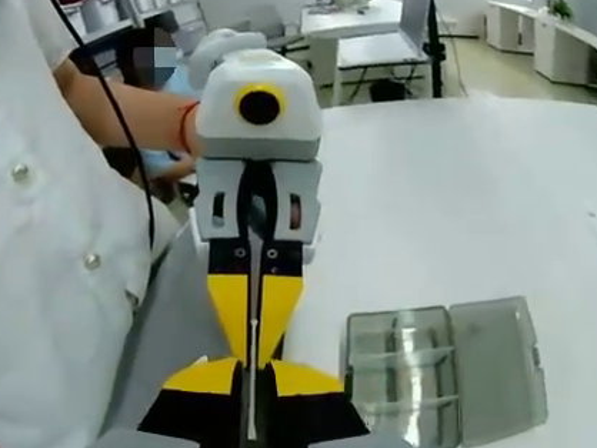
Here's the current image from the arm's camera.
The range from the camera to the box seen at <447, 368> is 27.5 centimetres.
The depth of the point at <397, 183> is 53.0 centimetres.
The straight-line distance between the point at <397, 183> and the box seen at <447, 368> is 34.2 centimetres.
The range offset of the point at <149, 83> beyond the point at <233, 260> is 74.5 centimetres.
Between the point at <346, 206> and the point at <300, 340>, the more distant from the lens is the point at <346, 206>.
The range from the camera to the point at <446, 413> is 25.0 centimetres.
